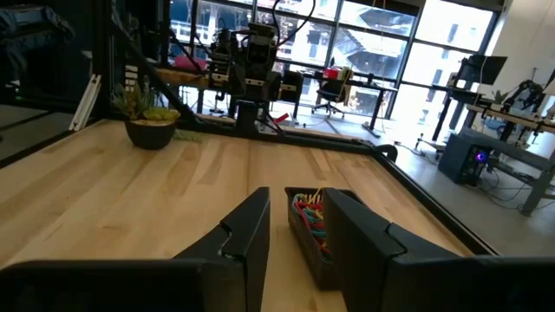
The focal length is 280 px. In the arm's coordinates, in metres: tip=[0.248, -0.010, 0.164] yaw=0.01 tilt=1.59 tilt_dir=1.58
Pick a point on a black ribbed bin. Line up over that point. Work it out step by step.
Black ribbed bin: at (321, 267)
Going straight down, the gripper lands: below the picture
Offset right in the picture ≈ 0.057 m
Offset up in the picture ≈ 0.146 m
Picture right, in the arm's axes = (cos(yaw), sin(yaw)) = (cos(0.01), sin(0.01)) = (1.000, 0.010)
Picture up, in the arm's axes = (-sin(yaw), cos(yaw)) = (-0.010, 1.000)
Move = offset right × picture right + offset up × picture up = 0.057 × (1.000, 0.010) + 0.146 × (-0.010, 1.000) = (0.056, 0.147) m
New position = tip + move = (0.248, -0.010) + (0.056, 0.147) = (0.304, 0.137) m
Length of the move = √(0.056² + 0.147²) = 0.157 m
Lined up already (within 0.02 m)? 0.157 ≥ 0.02, so no
